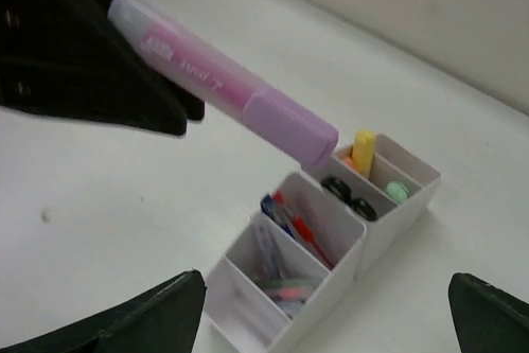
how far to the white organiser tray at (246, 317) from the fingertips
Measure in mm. 328 millimetres
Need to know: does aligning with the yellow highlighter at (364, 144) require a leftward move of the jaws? No
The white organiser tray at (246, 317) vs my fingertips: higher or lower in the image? Lower
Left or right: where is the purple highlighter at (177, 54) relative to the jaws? Left
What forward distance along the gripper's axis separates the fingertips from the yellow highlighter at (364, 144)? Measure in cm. 27.3 centimetres
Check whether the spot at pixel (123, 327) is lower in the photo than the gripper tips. Yes
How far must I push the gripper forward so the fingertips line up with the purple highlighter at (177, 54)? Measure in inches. 3.6 inches
